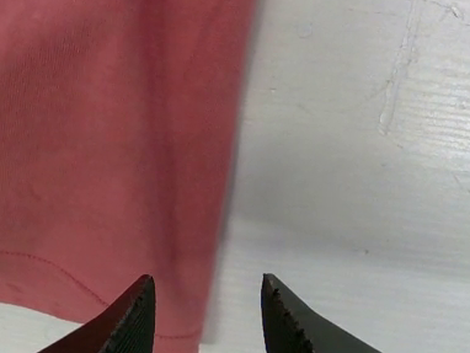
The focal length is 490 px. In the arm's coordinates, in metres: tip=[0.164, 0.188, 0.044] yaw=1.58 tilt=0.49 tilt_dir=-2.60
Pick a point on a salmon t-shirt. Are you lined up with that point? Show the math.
Salmon t-shirt: pixel (27, 75)
Where the gripper would land: (236, 223)
Error right in the picture: about -0.064 m
Error up in the picture: about 0.055 m
Picture right, in the arm's axes = (cos(yaw), sin(yaw)) = (cos(1.58), sin(1.58)) = (-0.009, 1.000)
Picture up, in the arm's axes = (-sin(yaw), cos(yaw)) = (-1.000, -0.009)
Move = error right * picture right + error up * picture up = -0.064 * (-0.009, 1.000) + 0.055 * (-1.000, -0.009) = (-0.054, -0.064) m
Goal = tip + move = (0.164, 0.188) + (-0.054, -0.064) = (0.110, 0.124) m
Distance to move = sqrt((-0.054)^2 + (-0.064)^2) = 0.084 m
Lined up (within 0.02 m)? 0.084 >= 0.02, so no
